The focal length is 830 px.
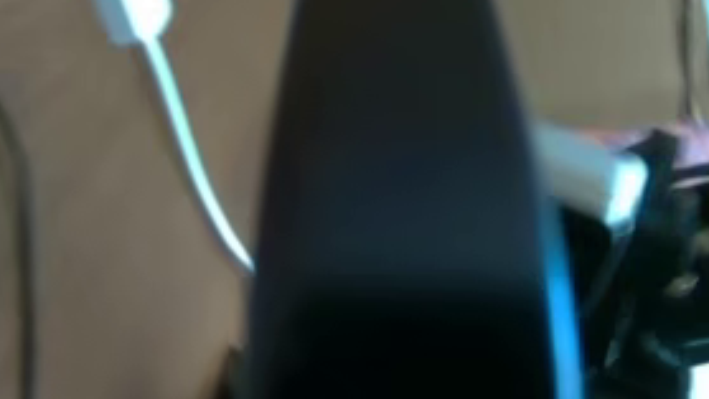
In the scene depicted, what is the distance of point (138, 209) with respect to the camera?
578 millimetres

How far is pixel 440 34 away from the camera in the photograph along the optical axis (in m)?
0.061

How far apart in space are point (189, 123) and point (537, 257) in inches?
24.95

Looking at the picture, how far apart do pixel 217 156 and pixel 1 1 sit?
11.00 inches

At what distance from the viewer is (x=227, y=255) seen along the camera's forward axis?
2.338 ft

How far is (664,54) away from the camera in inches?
36.38

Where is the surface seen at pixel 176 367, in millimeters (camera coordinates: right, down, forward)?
(-128, 120, 616)

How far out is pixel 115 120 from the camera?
55.6 cm

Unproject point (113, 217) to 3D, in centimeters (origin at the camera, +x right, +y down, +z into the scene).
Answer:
(-15.6, 1.0, 54.6)

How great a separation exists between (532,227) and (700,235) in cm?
25.6

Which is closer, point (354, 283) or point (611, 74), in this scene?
point (354, 283)

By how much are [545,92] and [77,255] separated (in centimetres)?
63.5

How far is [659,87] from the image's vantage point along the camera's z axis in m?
0.949

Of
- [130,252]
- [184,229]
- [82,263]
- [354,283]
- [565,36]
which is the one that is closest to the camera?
[354,283]

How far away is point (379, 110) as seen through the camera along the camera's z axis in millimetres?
54

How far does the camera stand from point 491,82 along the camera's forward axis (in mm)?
57

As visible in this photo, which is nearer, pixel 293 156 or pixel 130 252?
pixel 293 156

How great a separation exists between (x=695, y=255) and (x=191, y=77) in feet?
1.576

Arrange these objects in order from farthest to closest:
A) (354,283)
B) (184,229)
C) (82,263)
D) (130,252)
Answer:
(184,229) → (130,252) → (82,263) → (354,283)

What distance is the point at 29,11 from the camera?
18.73 inches

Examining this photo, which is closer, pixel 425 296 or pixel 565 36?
pixel 425 296

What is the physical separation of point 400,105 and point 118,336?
0.521m

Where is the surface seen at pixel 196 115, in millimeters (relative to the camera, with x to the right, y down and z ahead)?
(-128, -69, 678)
